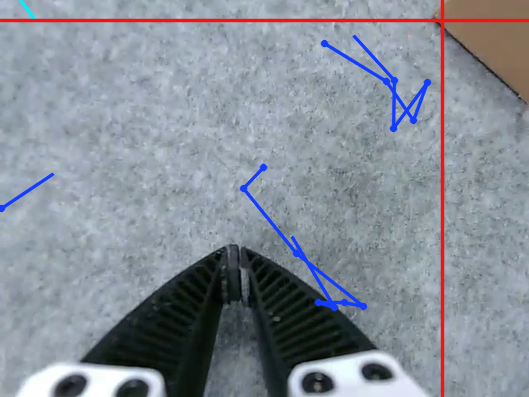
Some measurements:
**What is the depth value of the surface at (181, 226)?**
13.9 cm

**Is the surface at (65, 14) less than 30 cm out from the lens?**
yes

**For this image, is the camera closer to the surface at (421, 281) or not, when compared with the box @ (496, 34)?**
yes

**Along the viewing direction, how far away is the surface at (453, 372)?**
15.8 cm

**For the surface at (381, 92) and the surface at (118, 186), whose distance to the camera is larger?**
the surface at (381, 92)

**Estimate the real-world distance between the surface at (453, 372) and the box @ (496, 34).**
16.4 cm

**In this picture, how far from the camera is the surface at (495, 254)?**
17.3 cm

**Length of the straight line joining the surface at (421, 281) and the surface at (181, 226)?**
10.4 cm

